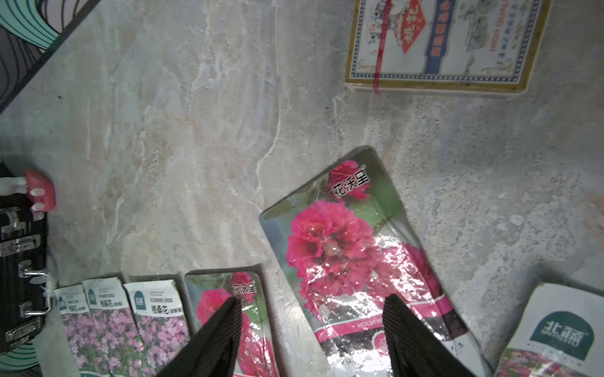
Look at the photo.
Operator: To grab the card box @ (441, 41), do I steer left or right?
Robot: Right.
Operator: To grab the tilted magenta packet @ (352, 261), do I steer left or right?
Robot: Right.
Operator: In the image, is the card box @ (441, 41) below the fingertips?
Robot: No.
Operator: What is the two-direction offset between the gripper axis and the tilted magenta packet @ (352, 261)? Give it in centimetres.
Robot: 3.5 centimetres right, 3.4 centimetres down.
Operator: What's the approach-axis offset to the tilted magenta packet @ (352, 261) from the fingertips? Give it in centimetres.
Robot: Approx. 6.1 centimetres.
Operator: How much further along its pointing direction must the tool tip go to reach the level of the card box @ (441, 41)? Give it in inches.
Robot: Approx. 2.9 inches.
